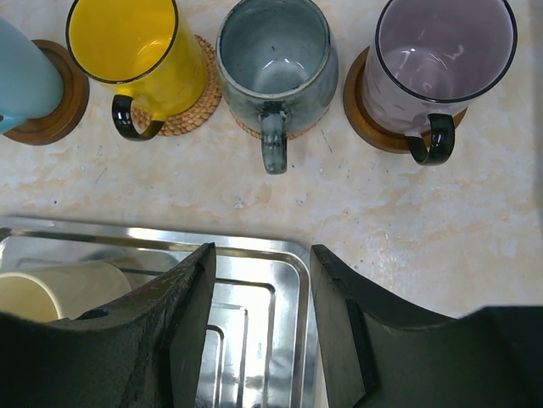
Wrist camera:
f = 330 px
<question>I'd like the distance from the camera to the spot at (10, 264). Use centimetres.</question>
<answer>roughly 33.4 centimetres</answer>
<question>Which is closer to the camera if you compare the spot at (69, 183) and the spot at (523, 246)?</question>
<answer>the spot at (523, 246)</answer>
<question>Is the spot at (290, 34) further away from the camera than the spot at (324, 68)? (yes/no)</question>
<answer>yes</answer>
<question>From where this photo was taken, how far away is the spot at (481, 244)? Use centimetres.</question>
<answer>roughly 28.9 centimetres</answer>
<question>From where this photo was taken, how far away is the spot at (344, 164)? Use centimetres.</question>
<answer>roughly 30.8 centimetres</answer>
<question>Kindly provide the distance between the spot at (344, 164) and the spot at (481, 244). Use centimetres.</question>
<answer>roughly 13.8 centimetres</answer>
